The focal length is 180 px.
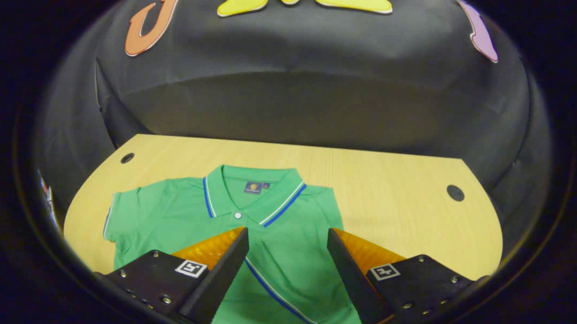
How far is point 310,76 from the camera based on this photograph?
0.27 m

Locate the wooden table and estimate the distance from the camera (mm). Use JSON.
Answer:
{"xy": [388, 182], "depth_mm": 281}

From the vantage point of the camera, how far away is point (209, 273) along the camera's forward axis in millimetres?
69

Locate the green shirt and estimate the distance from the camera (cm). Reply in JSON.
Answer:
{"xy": [280, 226], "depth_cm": 22.2}

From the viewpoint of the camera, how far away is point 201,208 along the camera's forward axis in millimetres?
236

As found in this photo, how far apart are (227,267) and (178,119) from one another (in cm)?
44.5

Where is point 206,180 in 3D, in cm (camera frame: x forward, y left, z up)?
(27.9, 14.3, -3.9)

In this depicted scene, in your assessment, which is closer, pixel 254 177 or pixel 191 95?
pixel 254 177

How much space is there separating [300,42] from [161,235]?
0.41 metres

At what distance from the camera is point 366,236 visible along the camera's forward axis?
0.659ft

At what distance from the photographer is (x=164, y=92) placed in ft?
1.09

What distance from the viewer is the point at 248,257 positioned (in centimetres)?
17.7

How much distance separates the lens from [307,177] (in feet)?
0.99

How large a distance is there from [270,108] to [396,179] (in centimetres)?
29.6

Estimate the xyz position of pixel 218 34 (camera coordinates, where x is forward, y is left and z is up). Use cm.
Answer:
(23.2, 14.3, 28.8)

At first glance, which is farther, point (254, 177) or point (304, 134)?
point (304, 134)

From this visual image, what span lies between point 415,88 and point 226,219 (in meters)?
0.42

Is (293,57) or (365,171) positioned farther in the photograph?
(365,171)

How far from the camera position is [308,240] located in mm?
202
